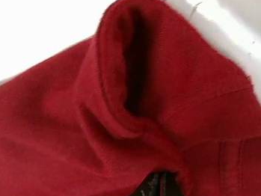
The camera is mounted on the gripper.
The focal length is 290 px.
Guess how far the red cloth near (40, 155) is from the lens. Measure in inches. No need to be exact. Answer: 6 inches
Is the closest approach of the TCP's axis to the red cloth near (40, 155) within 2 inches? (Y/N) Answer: N
